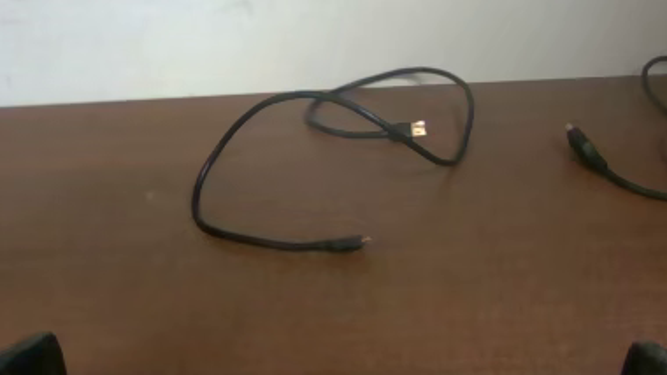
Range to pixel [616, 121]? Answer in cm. 52.3 cm
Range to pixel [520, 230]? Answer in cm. 39.7 cm
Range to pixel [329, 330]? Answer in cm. 33.0 cm
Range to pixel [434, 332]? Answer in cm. 32.4 cm
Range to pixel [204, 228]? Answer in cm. 41.6 cm
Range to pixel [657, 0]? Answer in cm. 56.9 cm
